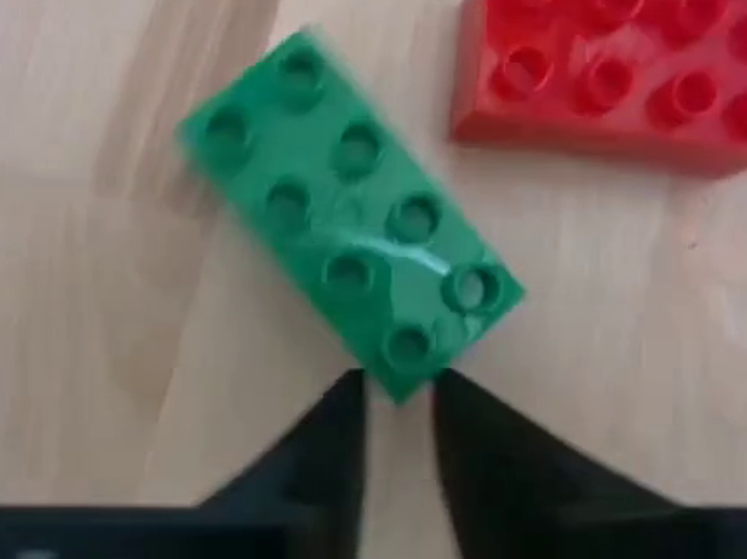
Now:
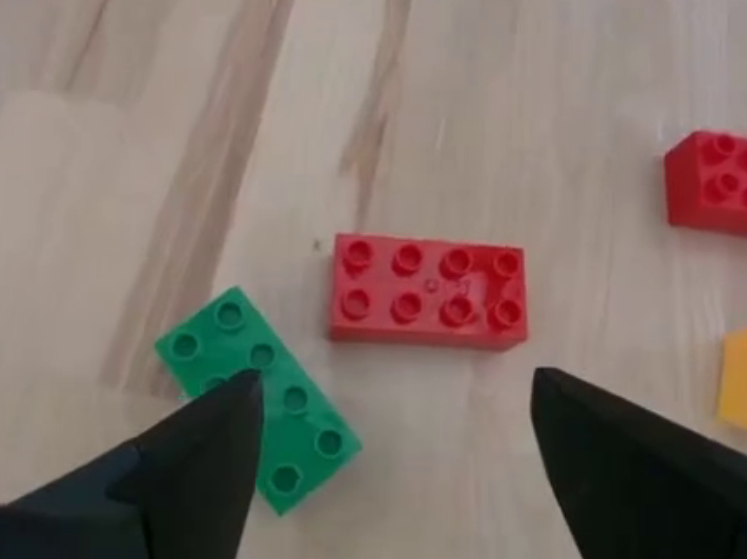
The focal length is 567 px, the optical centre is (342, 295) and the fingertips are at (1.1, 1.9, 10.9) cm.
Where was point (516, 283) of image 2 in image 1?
out of view
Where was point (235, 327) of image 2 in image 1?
[309, 97]
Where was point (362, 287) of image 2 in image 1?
[535, 44]
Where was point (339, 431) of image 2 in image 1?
[494, 270]
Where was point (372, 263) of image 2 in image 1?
[556, 2]
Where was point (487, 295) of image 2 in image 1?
[735, 76]
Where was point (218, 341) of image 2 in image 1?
[280, 121]
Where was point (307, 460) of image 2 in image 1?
[439, 315]
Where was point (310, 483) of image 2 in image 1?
[444, 352]
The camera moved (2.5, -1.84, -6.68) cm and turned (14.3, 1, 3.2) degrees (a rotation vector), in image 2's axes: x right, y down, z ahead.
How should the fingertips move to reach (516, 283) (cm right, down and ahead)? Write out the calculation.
Same point in image 1: out of view, so can't triangulate
Depth by eye ≈ 18.3 cm
Right of the camera = (x - centre x) × depth / focal length = (516 - 342) × 18.3 / 567 = 5.6 cm
Down from the camera = (y - centre y) × depth / focal length = (283 - 295) × 18.3 / 567 = -0.4 cm
From the fingertips = (right, down, depth) - fingertips = (5.6, -0.4, 18.3) - (1.1, 1.9, 10.9) = (4.5, -2.3, 7.4) cm
Between the fingers? no
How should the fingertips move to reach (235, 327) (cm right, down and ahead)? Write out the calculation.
Same point in image 1: (309, 97)
Lens distortion: small
With the camera's turn undone = (309, 97) rotated by (-14.3, -1, -3.2) degrees = (294, 248)
Disparity in y = 248 - 327 = -79 px
Pixels from centre = 248 - 295 = -47 px
Depth = (focal length × move down - pixels from centre × move ahead) / disparity = (567 × (-1.84) - (-47) × (-6.68)) / (-79) = (-1043.28 - 313.96) / (-79) = -1357.24 / (-79) = 17.2 cm
Right of the camera = (x - centre x) × depth / focal length = (235 - 342) × 17.2 / 567 = -3.2 cm
Down from the camera = (y - centre y) × depth / focal length = (327 - 295) × 17.2 / 567 = 1.0 cm
From the fingertips = (right, down, depth) - fingertips = (-3.2, 1.0, 17.2) - (1.1, 1.9, 10.9) = (-4.3, -0.9, 6.3) cm
Between the fingers? no
